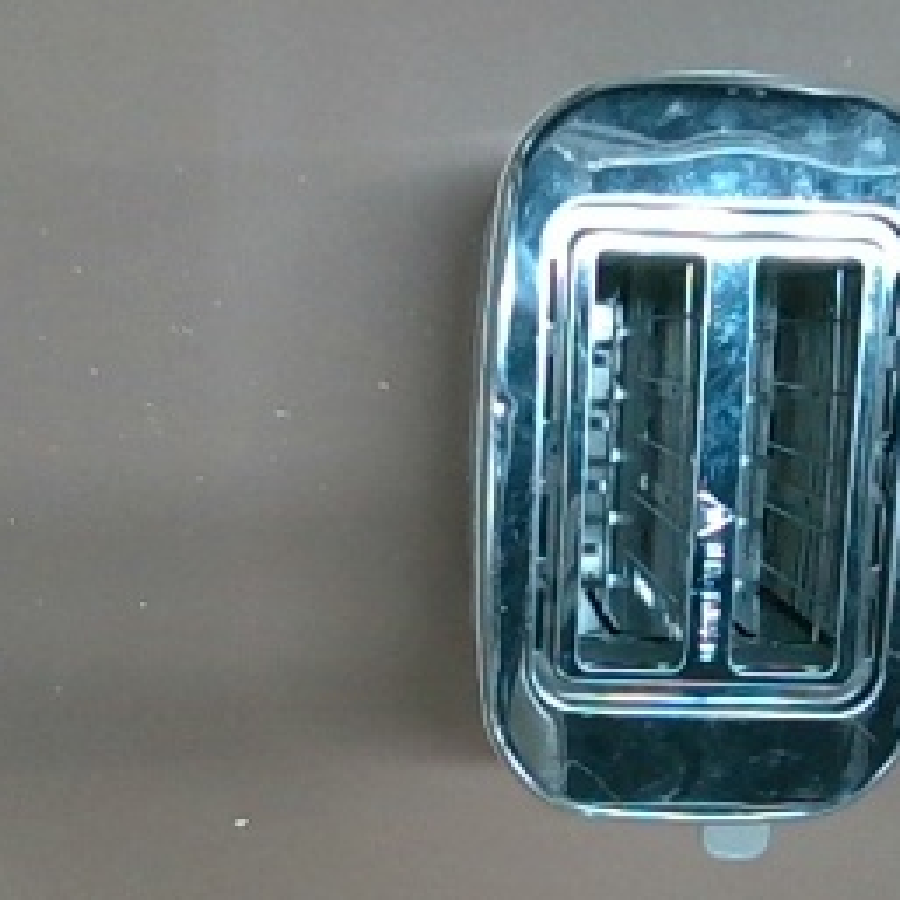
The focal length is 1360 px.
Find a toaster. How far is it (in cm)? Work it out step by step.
Position in the image: (726, 492)
Edge pixels: (692, 817), (731, 79)
Size in pixels = sqrt((731 - 692)^2 + (817 - 79)^2) = 739 px
True size: about 24.3 cm
Depth = focal length * true size / size in pixels = 1360 * 24.3 / 739 = 44.7 cm
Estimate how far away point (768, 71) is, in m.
0.601
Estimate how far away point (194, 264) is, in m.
0.604
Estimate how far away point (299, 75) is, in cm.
59.3
